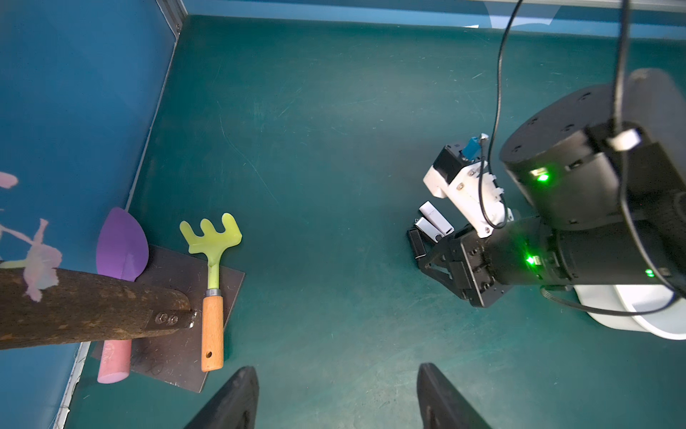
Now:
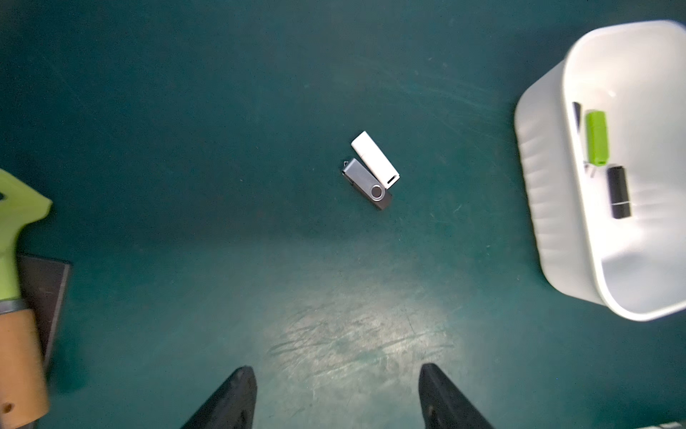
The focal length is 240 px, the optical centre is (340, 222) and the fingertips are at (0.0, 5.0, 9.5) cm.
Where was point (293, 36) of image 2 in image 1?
[381, 149]
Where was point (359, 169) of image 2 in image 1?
[426, 224]
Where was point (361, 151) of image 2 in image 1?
[427, 212]
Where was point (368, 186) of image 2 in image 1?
[433, 234]
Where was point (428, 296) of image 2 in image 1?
[485, 318]
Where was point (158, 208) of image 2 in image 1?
[298, 242]
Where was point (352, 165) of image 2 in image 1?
[421, 221]
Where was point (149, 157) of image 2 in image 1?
[296, 213]
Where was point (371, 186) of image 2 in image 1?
[434, 234]
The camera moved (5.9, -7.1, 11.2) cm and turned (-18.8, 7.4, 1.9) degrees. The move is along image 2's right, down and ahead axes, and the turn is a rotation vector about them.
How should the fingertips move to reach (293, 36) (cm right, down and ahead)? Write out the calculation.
Same point in image 1: (381, 149)
Lens distortion: small
Corrected for the turn = (381, 149) rotated by (18.8, -7.4, -1.9) degrees = (349, 50)
Disparity in x = 349 - 293 = 56 px
Pixels from centre = 349 - 340 = 9 px
Depth = (focal length × move right - pixels from centre × move ahead) / disparity = (240 × 5.9 - 9 × 11.2) / 56 = (1416 - 100.8) / 56 = 1315.2 / 56 = 23.5 cm
Right of the camera ≈ -4.6 cm
Down from the camera ≈ -17.1 cm
From the fingertips = (right, down, depth) - fingertips = (-4.6, -17.1, 23.5) - (0.0, 5.0, 9.5) = (-4.6, -22.1, 14.0) cm
Would the fingertips close on that exact spot? no
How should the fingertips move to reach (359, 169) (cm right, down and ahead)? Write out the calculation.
Same point in image 1: (426, 224)
Lens distortion: small
Corrected for the turn = (426, 224) rotated by (18.8, -7.4, -1.9) degrees = (394, 141)
Disparity in x = 394 - 359 = 35 px
Pixels from centre = 394 - 340 = 54 px
Depth = (focal length × move right - pixels from centre × move ahead) / disparity = (240 × 5.9 - 54 × 11.2) / 35 = (1416 - 604.8) / 35 = 811.2 / 35 = 23.2 cm
Right of the camera ≈ 1.9 cm
Down from the camera ≈ -4.8 cm
From the fingertips = (right, down, depth) - fingertips = (1.9, -4.8, 23.2) - (0.0, 5.0, 9.5) = (1.9, -9.8, 13.7) cm
Would the fingertips close on that exact spot? no
